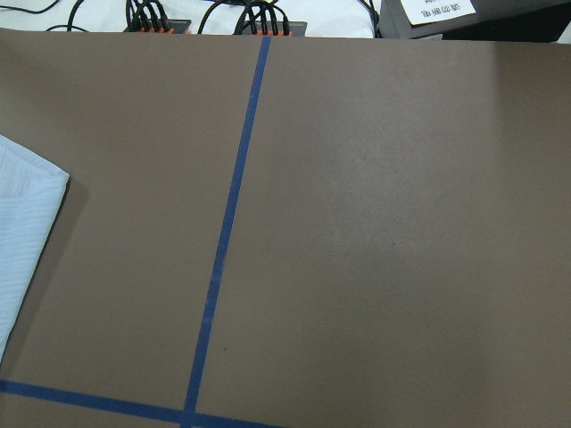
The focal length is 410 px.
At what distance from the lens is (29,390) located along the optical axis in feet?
1.172

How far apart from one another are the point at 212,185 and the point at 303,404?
0.712ft

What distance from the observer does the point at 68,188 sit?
43.1 cm

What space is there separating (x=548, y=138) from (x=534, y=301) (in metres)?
0.161

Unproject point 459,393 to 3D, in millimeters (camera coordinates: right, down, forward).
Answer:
(135, 142, 323)

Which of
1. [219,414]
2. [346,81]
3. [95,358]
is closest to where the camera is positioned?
[219,414]

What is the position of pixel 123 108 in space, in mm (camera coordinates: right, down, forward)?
(-182, -117, 460)

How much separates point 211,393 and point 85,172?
262 mm

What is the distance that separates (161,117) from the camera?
1.478 feet

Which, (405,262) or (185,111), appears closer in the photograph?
(405,262)

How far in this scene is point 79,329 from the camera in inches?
14.69

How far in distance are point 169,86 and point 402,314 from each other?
0.344 m

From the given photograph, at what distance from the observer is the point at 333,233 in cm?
38.2

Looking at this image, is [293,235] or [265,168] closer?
[293,235]

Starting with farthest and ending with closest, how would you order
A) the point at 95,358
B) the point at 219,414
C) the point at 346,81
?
1. the point at 346,81
2. the point at 95,358
3. the point at 219,414

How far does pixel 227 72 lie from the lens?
0.463 meters

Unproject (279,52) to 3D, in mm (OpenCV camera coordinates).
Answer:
(-8, -181, 465)

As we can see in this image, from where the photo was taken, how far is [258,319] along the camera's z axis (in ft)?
1.180

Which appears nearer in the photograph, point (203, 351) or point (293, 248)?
point (203, 351)

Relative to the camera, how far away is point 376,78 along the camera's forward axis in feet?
1.442

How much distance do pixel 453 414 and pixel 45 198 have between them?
1.389ft

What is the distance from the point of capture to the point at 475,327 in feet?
1.115

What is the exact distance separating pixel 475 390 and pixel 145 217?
1.077ft
